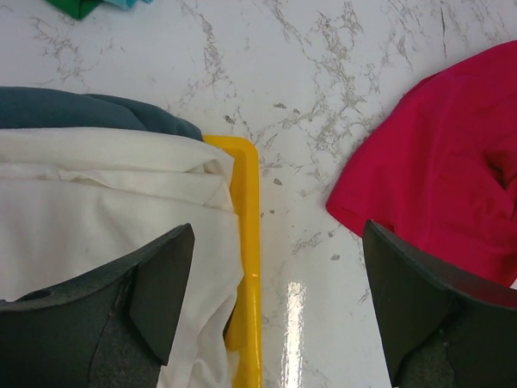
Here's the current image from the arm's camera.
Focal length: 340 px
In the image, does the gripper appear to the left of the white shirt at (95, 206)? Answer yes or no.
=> no
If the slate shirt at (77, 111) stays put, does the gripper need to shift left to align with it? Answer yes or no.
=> yes
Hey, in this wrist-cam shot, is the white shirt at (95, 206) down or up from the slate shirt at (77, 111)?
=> down
